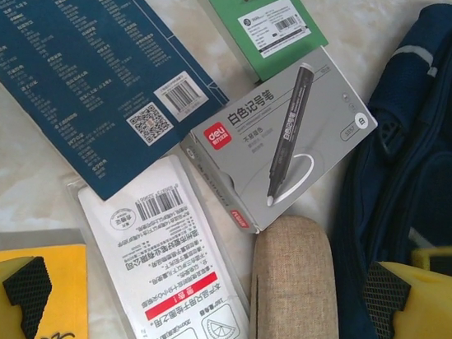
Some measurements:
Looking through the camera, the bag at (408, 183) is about 274 mm away.
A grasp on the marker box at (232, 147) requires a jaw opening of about 82 mm.
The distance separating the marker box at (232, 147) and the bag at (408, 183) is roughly 165 mm.
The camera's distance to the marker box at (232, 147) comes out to 228 mm.
